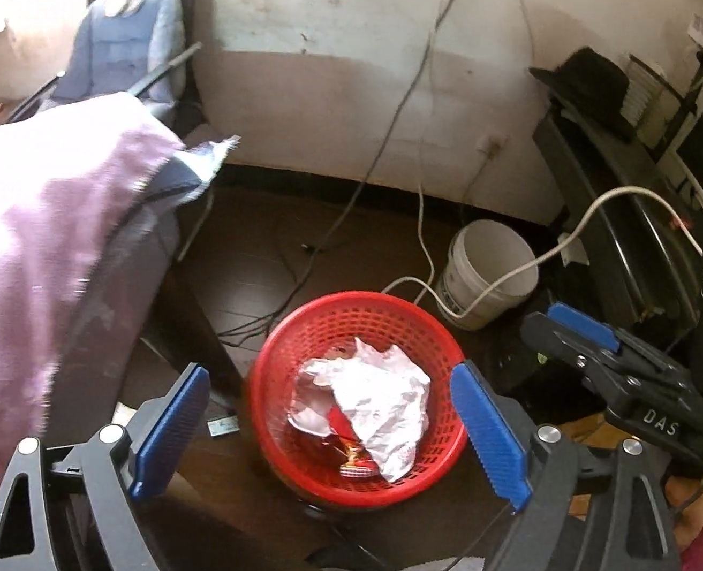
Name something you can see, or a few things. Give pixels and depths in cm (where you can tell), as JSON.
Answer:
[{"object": "purple cloth", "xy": [9, 255]}, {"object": "white bucket", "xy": [485, 276]}, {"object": "crumpled white paper tissue", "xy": [373, 410], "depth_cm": 32.7}, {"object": "red wrapper", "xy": [357, 464]}, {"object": "red mesh basket", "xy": [277, 341]}, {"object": "blue cushion", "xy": [132, 52], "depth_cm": 55.0}]

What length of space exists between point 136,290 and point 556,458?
24.0 cm

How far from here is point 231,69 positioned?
76.8cm

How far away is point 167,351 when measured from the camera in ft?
1.19

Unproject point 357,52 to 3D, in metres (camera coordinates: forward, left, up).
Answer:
(0.721, -0.025, 0.620)

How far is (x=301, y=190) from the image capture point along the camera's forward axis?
116.1cm

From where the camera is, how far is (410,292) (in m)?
1.04

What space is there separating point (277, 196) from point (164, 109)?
1.996 feet

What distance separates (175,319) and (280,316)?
0.62 m

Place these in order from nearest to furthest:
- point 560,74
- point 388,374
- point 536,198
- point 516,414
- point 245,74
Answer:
point 516,414
point 388,374
point 560,74
point 245,74
point 536,198

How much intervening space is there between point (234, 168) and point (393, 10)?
76.9 centimetres

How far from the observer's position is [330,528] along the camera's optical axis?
665 mm

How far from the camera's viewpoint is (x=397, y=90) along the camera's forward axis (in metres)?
0.81

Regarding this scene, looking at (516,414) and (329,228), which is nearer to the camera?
(516,414)

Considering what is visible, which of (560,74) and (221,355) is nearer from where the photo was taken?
(221,355)

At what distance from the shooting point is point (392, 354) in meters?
0.37

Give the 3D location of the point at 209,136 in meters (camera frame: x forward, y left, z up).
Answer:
(0.962, 0.477, 0.507)

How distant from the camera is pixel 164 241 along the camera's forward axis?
8.86 inches
